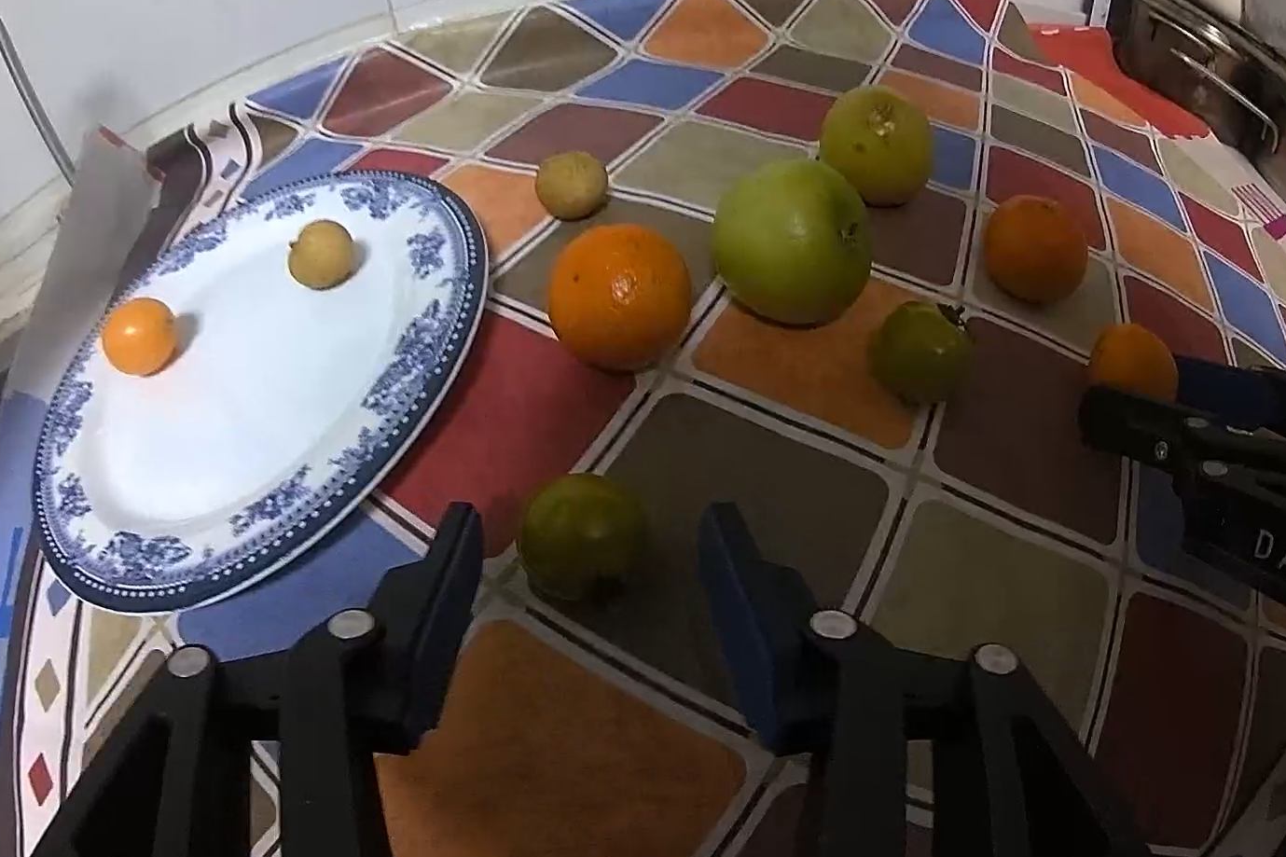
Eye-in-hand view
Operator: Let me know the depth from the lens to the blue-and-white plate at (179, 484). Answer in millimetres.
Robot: 154 millimetres
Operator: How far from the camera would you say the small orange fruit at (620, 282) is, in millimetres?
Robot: 145 millimetres
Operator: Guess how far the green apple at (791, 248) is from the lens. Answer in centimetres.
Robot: 14.3 centimetres
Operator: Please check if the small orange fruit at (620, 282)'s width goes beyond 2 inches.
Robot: No
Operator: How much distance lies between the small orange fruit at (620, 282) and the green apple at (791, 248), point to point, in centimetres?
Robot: 4.6 centimetres
